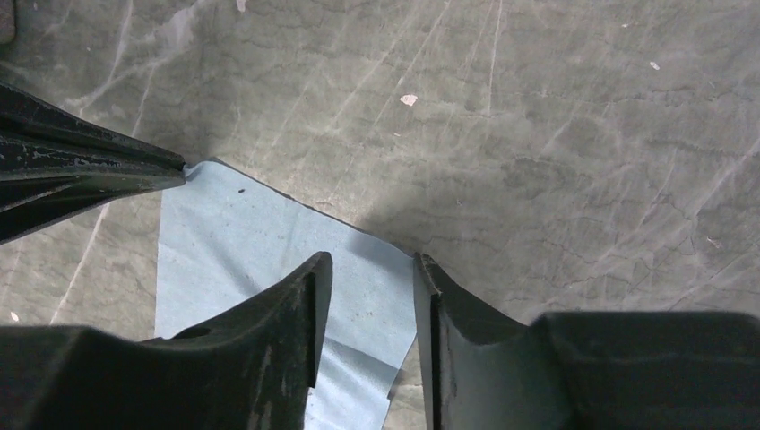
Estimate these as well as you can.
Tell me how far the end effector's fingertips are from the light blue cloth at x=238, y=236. 70 millimetres from the fingertips.
